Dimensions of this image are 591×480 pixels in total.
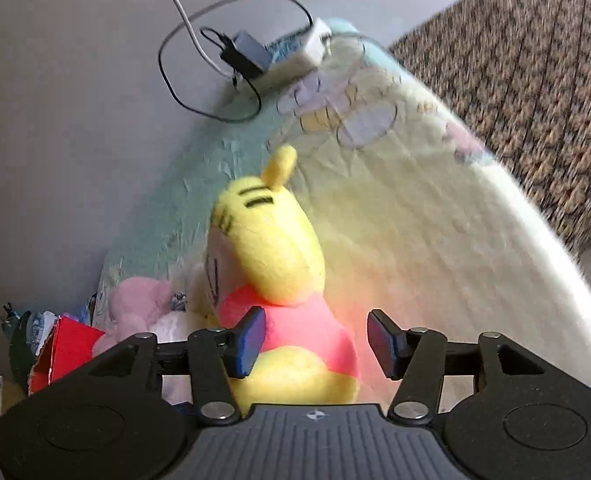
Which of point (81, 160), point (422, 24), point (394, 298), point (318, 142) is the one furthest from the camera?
point (81, 160)

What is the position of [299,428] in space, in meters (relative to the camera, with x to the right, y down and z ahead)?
(0.000, 0.035, 0.053)

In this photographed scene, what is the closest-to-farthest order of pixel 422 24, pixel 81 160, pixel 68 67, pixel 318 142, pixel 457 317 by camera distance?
pixel 457 317 < pixel 318 142 < pixel 68 67 < pixel 422 24 < pixel 81 160

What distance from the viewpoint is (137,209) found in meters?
0.672

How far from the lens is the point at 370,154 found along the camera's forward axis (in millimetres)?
255

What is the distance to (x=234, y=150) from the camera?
438 millimetres

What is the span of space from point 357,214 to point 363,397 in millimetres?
129

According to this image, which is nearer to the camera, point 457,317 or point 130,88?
point 457,317

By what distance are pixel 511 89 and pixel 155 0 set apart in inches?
20.73

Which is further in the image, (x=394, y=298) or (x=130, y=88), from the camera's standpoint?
(x=130, y=88)

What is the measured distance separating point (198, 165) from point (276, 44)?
226 mm

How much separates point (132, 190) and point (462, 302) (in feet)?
2.169

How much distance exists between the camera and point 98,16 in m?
0.367

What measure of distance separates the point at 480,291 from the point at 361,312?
0.076m

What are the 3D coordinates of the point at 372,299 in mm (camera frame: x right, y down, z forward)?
(48, 38, 201)

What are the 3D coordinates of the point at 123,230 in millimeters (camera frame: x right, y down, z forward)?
(-400, -20, 694)

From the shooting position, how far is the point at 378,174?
0.240m

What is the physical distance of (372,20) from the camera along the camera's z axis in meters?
0.472

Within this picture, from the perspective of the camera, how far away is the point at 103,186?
0.611 metres

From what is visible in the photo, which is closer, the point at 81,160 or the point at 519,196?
the point at 519,196

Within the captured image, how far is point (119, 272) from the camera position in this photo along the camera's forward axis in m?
0.603

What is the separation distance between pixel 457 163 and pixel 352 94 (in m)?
0.154

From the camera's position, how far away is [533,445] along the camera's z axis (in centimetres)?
3.8
